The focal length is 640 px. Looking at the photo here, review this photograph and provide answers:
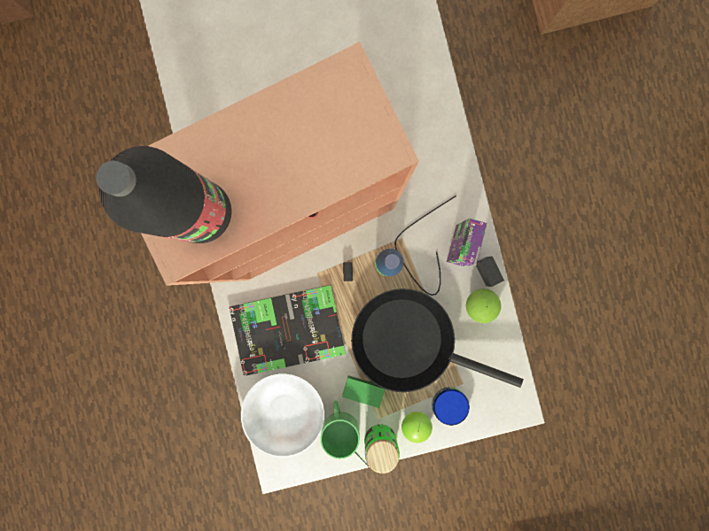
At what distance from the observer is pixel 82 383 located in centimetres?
247.3

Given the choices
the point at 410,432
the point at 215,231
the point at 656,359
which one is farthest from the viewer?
the point at 656,359

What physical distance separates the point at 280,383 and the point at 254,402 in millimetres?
73

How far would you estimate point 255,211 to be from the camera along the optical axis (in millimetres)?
882

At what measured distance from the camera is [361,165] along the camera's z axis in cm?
88.2

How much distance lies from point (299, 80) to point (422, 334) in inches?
31.56

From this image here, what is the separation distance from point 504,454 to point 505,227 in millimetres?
871

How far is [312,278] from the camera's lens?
153.4cm

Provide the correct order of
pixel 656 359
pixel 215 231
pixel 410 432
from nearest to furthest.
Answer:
pixel 215 231, pixel 410 432, pixel 656 359

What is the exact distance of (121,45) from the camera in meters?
2.49

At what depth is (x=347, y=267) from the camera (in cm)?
151.5

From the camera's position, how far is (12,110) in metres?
2.49

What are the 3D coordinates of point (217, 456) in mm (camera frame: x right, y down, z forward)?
(-525, 732, 2466)

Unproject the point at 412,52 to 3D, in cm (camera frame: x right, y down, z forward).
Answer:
(13.9, -51.0, 154.0)

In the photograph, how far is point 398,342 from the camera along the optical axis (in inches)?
60.09

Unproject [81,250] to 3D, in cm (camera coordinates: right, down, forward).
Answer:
(-105.4, -6.0, 248.0)

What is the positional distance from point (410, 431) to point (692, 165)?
5.637 ft

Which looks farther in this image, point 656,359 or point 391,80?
point 656,359

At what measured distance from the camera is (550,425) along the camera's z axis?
2459mm

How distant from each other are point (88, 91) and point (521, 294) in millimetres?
1845

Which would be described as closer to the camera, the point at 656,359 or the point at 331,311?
the point at 331,311

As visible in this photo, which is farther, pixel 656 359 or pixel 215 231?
pixel 656 359

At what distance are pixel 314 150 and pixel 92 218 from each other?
1863mm
